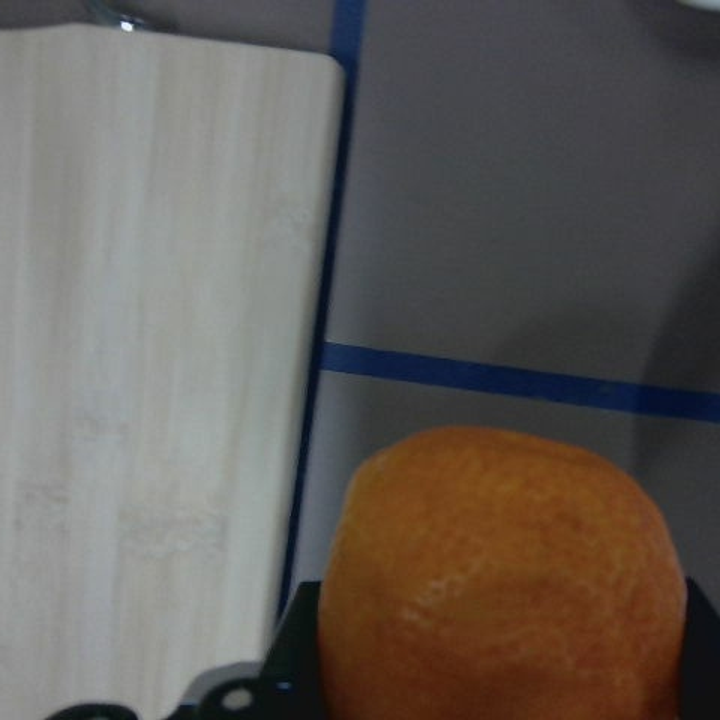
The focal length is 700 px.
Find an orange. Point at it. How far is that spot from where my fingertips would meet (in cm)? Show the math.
Where the fingertips would meet: at (490, 612), depth ≈ 16.0 cm
Orange: at (503, 581), depth ≈ 11.9 cm
Forward = object depth - fingertip depth = 11.9 - 16.0 = -4.1 cm
Right of the fingertips ≈ -0.1 cm
Down from the fingertips ≈ -2.0 cm
Distance = sqrt(forward^2 + right^2 + down^2) = sqrt((-4.1)^2 + (-0.1)^2 + (-2.0)^2) = 4.6 cm
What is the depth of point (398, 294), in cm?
22.9
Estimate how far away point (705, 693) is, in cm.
11.9
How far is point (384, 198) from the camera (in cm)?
22.2
